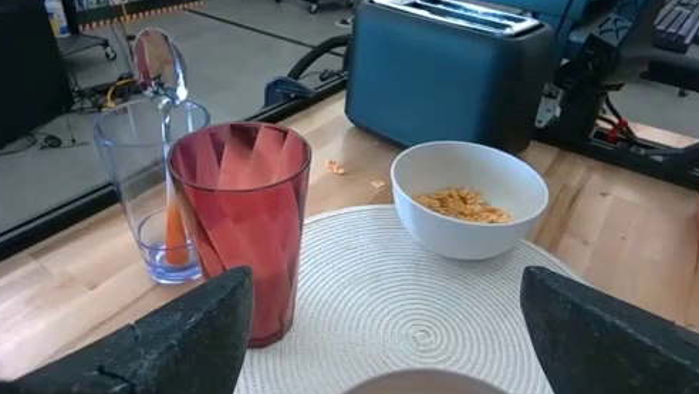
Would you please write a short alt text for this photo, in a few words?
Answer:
Robot gripper over a table with tumblers, a bowl of flakes and a toaster
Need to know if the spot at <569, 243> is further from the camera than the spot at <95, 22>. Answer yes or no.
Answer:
no
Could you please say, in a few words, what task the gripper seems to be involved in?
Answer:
Setting up or clearing a breakfast table
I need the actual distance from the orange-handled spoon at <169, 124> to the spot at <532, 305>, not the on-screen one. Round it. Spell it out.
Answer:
thirty-three centimetres
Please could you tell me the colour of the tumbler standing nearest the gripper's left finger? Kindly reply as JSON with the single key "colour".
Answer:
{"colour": "red"}
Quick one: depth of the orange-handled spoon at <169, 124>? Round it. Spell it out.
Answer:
thirty-seven centimetres
